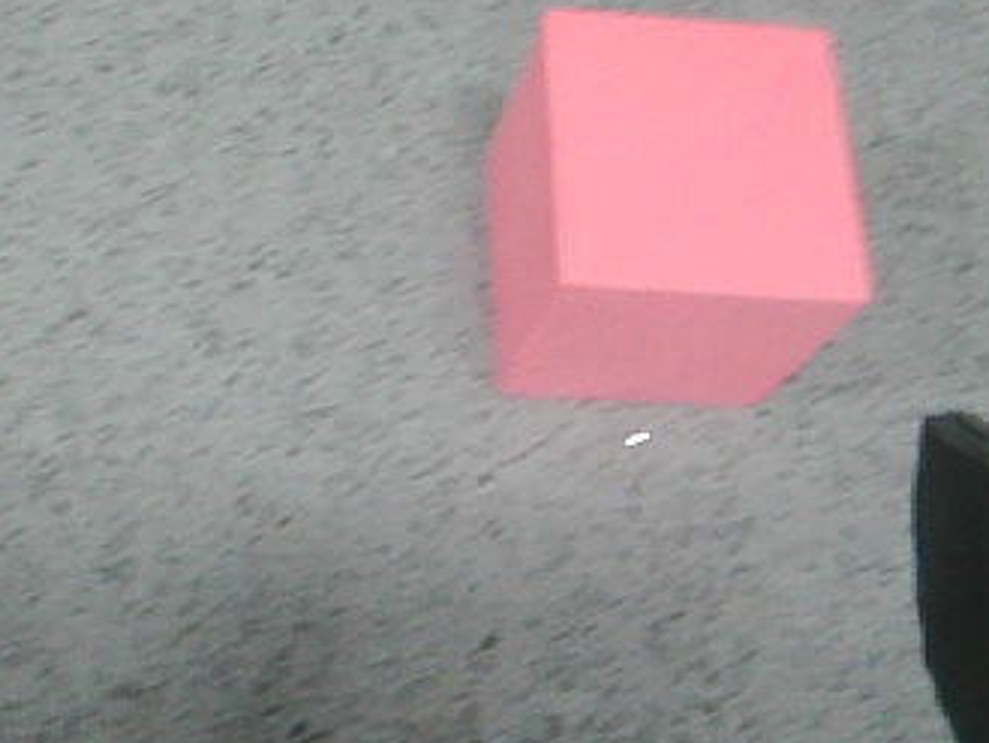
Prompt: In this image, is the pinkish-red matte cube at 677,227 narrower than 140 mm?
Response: Yes

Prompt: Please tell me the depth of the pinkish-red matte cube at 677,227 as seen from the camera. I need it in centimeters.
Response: 27.5 cm

